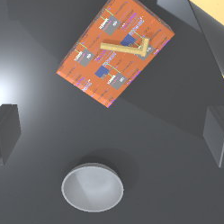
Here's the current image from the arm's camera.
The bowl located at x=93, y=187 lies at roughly 0.491 m from the camera.
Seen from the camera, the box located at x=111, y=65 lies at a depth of 0.336 m.
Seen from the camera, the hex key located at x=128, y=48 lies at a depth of 0.317 m.
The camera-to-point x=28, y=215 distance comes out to 0.537 m.
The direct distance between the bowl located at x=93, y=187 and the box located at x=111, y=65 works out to 0.242 m.
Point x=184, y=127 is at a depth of 0.428 m.
